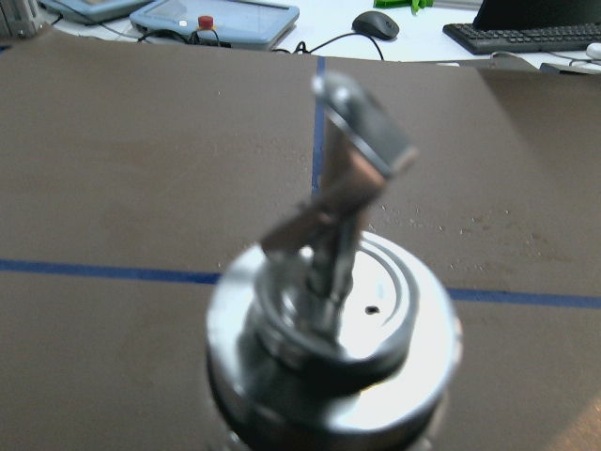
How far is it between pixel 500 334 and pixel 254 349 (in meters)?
0.193

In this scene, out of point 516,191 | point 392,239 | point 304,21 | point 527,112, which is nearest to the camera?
point 392,239

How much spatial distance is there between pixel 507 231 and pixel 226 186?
0.238m

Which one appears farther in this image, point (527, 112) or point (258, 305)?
point (527, 112)

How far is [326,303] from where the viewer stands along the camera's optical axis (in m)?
0.155

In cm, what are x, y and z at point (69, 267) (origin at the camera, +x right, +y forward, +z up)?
(-16.0, 29.9, -3.0)

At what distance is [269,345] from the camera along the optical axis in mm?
156

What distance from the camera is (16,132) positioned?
0.412 m

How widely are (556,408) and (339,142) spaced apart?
22.6 cm

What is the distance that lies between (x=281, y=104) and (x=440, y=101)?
0.191 metres

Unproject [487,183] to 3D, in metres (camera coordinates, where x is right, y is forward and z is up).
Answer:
(0.173, 0.404, 0.038)

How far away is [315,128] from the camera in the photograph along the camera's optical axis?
45.4 centimetres

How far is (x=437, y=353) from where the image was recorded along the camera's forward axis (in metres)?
0.165

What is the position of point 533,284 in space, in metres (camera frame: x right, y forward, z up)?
(0.170, 0.317, -0.044)

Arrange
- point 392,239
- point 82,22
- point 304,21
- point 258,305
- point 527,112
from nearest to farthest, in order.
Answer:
point 258,305 < point 392,239 < point 527,112 < point 82,22 < point 304,21

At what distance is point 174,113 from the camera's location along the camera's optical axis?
17.97 inches

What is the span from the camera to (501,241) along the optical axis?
13.69 inches

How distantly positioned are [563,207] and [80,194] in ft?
1.362

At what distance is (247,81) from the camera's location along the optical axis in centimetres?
52.2

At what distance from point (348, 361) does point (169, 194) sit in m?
0.260

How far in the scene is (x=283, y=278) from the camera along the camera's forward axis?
0.527 ft

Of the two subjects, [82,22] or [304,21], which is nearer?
[82,22]

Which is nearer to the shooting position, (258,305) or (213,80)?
(258,305)
